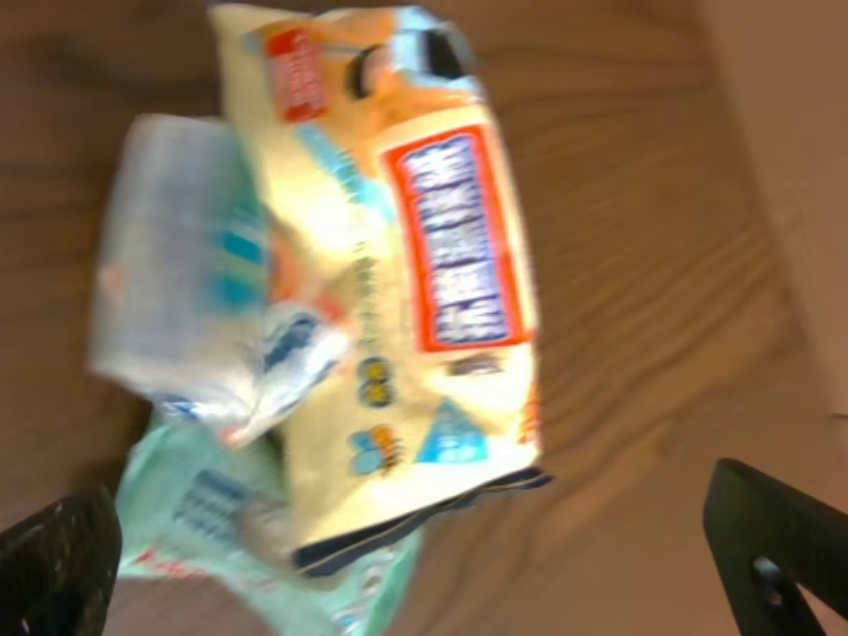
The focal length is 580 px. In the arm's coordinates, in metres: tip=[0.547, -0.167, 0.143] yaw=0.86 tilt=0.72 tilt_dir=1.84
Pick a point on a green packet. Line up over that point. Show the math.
Green packet: at (207, 513)
Going straight down, the gripper lands at: (256, 463)
Gap right in the image ~ -0.014 m
Gap up in the image ~ -0.016 m
Image right, in the arm's axes = (cos(yaw), sin(yaw)) = (cos(0.86), sin(0.86)) = (0.652, 0.758)
Image up, in the arm's axes = (-sin(yaw), cos(yaw)) = (-0.758, 0.652)
Move = gap right * image right + gap up * image up = -0.014 * (0.652, 0.758) + (-0.016) * (-0.758, 0.652) = (0.003, -0.021) m
Target = tip + move = (0.547, -0.167) + (0.003, -0.021) = (0.550, -0.188) m
Length of the move = sqrt(0.003**2 + (-0.021)**2) = 0.021 m
Lined up to begin with (within 0.02 m)? 0.021 >= 0.02, so no
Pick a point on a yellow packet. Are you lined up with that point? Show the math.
Yellow packet: at (403, 265)
Going straight down, the gripper lands at: (256, 463)
Gap right in the image ~ 0.053 m
Gap up in the image ~ 0.072 m
Image right, in the arm's axes = (cos(yaw), sin(yaw)) = (cos(0.86), sin(0.86)) = (0.652, 0.758)
Image up, in the arm's axes = (-sin(yaw), cos(yaw)) = (-0.758, 0.652)
Move = gap right * image right + gap up * image up = 0.053 * (0.652, 0.758) + 0.072 * (-0.758, 0.652) = (-0.020, 0.087) m
Target = tip + move = (0.547, -0.167) + (-0.020, 0.087) = (0.527, -0.080) m
Length of the move = sqrt((-0.020)**2 + 0.087**2) = 0.089 m
Lined up (within 0.02 m)? 0.089 >= 0.02, so no
